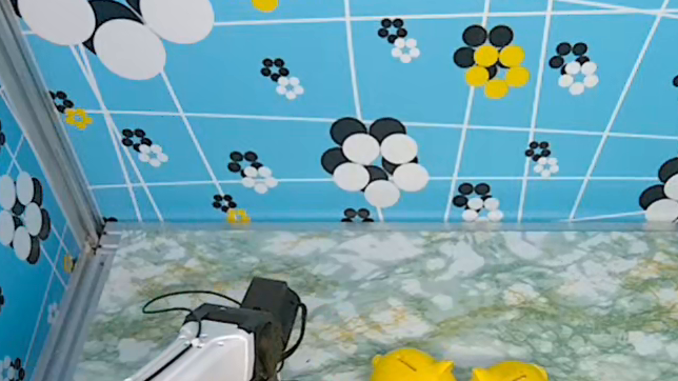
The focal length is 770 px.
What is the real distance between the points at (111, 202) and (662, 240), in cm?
87.7
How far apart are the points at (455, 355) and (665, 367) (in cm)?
28.8
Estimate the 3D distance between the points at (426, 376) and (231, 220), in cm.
49.4
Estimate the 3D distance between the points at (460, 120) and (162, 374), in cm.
67.4
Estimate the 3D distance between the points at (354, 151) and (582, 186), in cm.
36.3
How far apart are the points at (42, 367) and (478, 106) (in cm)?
73.3
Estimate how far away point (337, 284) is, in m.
1.16
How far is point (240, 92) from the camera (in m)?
1.09
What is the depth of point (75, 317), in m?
1.15
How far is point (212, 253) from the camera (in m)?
1.20
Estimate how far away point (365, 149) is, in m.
1.16
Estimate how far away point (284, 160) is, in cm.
118.0
